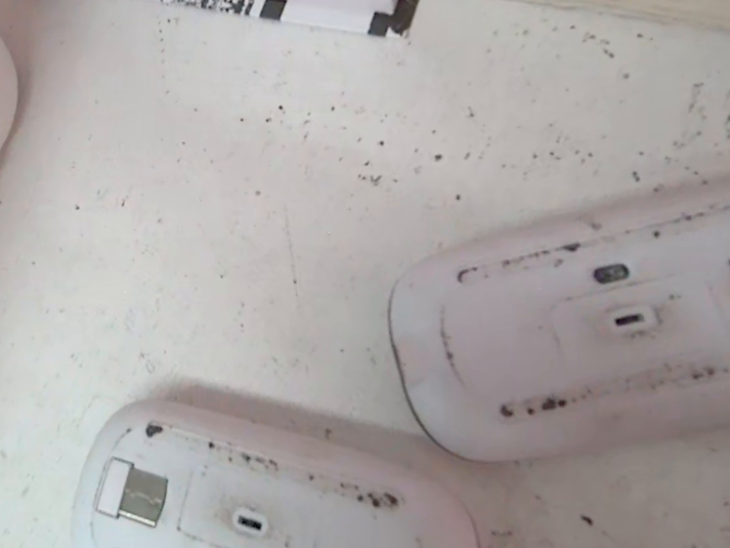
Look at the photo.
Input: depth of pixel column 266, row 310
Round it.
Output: ~9 inches
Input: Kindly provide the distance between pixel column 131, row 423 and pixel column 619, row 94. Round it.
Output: ~7 inches
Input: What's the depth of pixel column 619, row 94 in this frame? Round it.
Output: ~10 inches
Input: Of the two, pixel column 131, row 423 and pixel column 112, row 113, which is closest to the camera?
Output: pixel column 131, row 423
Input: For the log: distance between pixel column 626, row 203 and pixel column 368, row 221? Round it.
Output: ~3 inches
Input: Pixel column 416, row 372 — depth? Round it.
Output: ~8 inches
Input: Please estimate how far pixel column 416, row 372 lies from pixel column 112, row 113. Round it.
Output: ~6 inches
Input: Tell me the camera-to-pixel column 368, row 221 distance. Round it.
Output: ~9 inches
